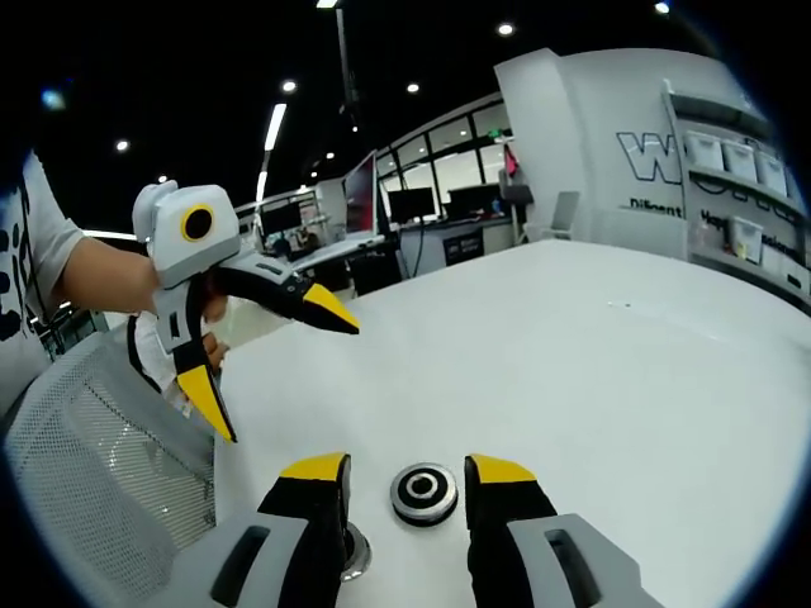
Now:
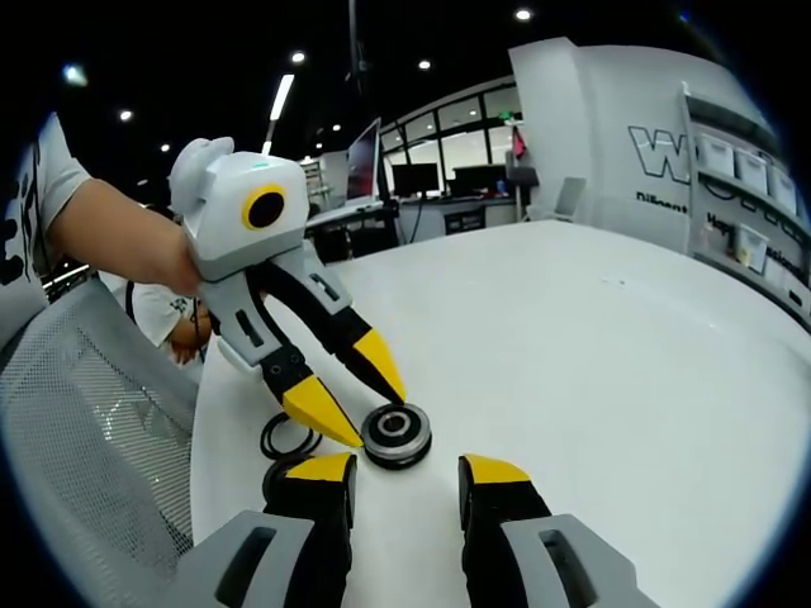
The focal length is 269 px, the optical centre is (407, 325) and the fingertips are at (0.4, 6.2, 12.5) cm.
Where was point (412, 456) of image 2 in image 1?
[440, 515]
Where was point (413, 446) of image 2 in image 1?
[441, 506]
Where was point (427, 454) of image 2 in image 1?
[453, 508]
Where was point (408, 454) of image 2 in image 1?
[437, 514]
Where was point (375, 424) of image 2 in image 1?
[404, 486]
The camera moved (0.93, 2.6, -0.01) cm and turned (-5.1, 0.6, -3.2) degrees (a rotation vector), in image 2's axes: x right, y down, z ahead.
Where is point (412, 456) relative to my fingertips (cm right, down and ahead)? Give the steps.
In image 1: (440, 515)
Lens distortion: too large to triangulate
Depth ≈ 13.9 cm
Right of the camera ≈ 0.3 cm
Down from the camera ≈ 7.4 cm
From the fingertips = (right, down, depth) − fingertips = (0.3, 7.4, 13.9) − (0.4, 6.2, 12.5) = (-0.1, 1.2, 1.4) cm
Between the fingers? maybe
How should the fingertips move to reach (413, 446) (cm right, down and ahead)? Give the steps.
In image 1: (441, 506)
Lens distortion: too large to triangulate
Depth ≈ 13.8 cm
Right of the camera ≈ 0.3 cm
Down from the camera ≈ 6.7 cm
From the fingertips = (right, down, depth) − fingertips = (0.3, 6.7, 13.8) − (0.4, 6.2, 12.5) = (-0.1, 0.5, 1.3) cm
Between the fingers? maybe
